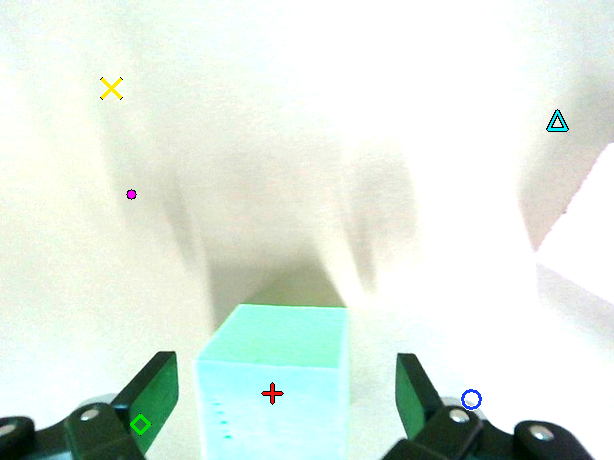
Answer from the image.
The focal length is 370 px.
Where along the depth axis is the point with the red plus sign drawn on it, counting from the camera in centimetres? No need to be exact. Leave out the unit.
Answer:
15
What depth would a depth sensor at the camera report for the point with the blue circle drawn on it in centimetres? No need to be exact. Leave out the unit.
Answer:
20
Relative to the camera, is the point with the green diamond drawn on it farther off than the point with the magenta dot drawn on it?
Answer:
no
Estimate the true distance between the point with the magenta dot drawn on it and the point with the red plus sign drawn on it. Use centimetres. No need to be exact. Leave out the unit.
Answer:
13
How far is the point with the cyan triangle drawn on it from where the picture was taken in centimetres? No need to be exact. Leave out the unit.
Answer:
17
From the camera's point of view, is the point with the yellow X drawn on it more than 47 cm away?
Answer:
no
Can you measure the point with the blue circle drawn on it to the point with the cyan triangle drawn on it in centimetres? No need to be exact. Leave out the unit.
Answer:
15
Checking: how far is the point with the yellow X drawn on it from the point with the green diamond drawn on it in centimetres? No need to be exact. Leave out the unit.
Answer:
17
